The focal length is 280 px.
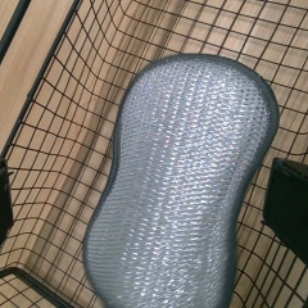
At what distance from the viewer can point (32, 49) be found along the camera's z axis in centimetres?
23.9

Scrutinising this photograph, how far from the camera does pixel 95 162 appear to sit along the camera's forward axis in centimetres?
22.3

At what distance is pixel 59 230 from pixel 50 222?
0.035 feet

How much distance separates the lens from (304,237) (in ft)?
0.287

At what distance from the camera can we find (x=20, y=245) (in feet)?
0.747

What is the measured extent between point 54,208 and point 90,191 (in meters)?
0.036

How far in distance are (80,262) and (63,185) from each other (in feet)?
0.210

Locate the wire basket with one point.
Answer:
(46, 128)

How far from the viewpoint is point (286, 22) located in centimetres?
20.8

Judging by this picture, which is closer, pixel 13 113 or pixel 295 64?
pixel 295 64

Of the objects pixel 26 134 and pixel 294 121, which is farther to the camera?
pixel 26 134

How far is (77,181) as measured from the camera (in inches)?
8.83

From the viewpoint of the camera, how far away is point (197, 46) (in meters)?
0.218

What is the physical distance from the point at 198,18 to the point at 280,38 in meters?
0.059

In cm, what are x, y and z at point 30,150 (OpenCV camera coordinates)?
(-11.0, -0.3, 23.5)

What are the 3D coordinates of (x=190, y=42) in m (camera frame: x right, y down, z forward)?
(0.027, -0.084, 0.219)

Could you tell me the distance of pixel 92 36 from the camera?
0.230 meters

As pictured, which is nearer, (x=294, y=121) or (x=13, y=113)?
(x=294, y=121)
